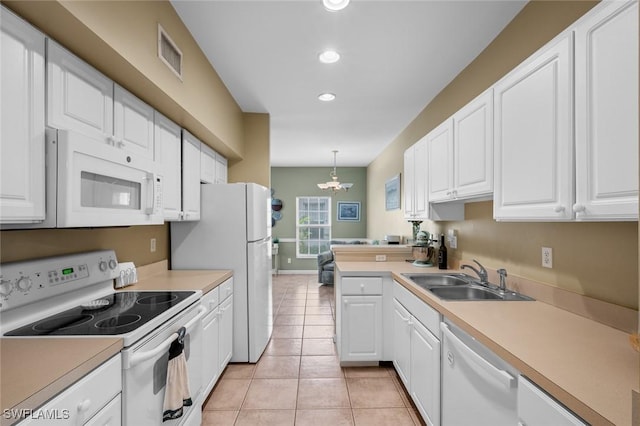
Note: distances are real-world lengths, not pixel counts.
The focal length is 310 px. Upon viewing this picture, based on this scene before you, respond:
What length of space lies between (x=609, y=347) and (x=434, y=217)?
1.60m

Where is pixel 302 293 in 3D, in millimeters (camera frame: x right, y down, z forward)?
(-318, 1464, 5660)

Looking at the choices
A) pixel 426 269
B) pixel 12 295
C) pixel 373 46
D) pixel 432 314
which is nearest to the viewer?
pixel 12 295

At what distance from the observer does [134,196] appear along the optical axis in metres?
1.65

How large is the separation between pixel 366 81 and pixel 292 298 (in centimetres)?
370

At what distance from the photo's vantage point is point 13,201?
3.56ft

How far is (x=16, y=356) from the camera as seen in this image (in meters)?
1.05

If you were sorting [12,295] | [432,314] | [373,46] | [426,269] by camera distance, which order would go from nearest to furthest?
[12,295]
[432,314]
[373,46]
[426,269]

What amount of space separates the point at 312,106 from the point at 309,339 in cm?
268

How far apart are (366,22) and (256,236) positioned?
6.43 ft

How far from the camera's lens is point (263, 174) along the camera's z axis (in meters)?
3.82

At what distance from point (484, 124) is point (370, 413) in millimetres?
2039

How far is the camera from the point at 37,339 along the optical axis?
3.92 feet

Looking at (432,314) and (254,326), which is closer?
(432,314)

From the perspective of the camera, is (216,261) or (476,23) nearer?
(476,23)

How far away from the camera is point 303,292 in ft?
18.8

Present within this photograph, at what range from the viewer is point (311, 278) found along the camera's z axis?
7.08m

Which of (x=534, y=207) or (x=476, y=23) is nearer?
(x=534, y=207)

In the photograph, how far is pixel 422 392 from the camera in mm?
1946

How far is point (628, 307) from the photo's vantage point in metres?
1.28

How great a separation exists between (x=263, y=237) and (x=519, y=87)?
2476 mm

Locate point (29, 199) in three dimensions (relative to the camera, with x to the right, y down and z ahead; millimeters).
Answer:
(-1068, -50, 1144)

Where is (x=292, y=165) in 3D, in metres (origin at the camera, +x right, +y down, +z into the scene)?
(-0.67, -1.15, 7.56)
